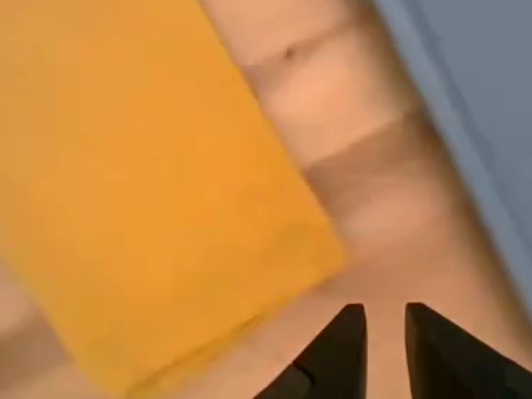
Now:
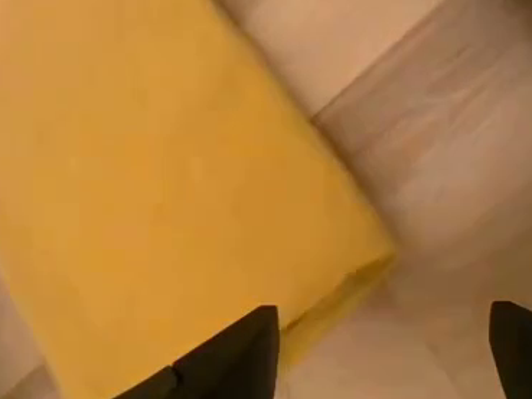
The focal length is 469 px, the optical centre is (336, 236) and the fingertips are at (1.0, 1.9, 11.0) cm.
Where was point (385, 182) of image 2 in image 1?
[343, 217]
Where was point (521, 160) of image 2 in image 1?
[414, 216]
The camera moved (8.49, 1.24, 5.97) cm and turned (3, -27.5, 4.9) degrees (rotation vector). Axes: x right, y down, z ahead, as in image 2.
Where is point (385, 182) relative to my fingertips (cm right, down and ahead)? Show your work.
Same point in image 1: (343, 217)
Lens distortion: small
With the camera's turn undone = (343, 217) rotated by (-3, 27.5, -4.9) degrees = (588, 230)
Disparity in x = 588 - 385 = 203 px
Pixels from centre = 588 - 336 = 252 px
Depth = (focal length × move right - pixels from centre × move ahead) / disparity = (469 × 8.49 - 252 × 5.97) / 203 = (3981.81 - 1504.44) / 203 = 2477.37 / 203 = 12.2 cm
Right of the camera = (x - centre x) × depth / focal length = (385 - 336) × 12.2 / 469 = 1.3 cm
Down from the camera = (y - centre y) × depth / focal length = (182 - 236) × 12.2 / 469 = -1.4 cm
From the fingertips = (right, down, depth) - fingertips = (1.3, -1.4, 12.2) - (1.0, 1.9, 11.0) = (0.3, -3.3, 1.2) cm
Between the fingers? no
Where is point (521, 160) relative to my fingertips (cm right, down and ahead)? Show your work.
Same point in image 1: (414, 216)
Lens distortion: small
With the camera's turn undone = (414, 216) rotated by (-3, 27.5, -4.9) degrees = (686, 220)
Disparity in x = 686 - 521 = 165 px
Pixels from centre = 686 - 336 = 350 px
Depth = (focal length × move right - pixels from centre × move ahead) / disparity = (469 × 8.49 - 350 × 5.97) / 165 = (3981.81 - 2089.5) / 165 = 1892.31 / 165 = 11.5 cm
Right of the camera = (x - centre x) × depth / focal length = (521 - 336) × 11.5 / 469 = 4.5 cm
Down from the camera = (y - centre y) × depth / focal length = (160 - 236) × 11.5 / 469 = -1.9 cm
From the fingertips = (right, down, depth) - fingertips = (4.5, -1.9, 11.5) - (1.0, 1.9, 11.0) = (3.5, -3.8, 0.5) cm
Between the fingers? no
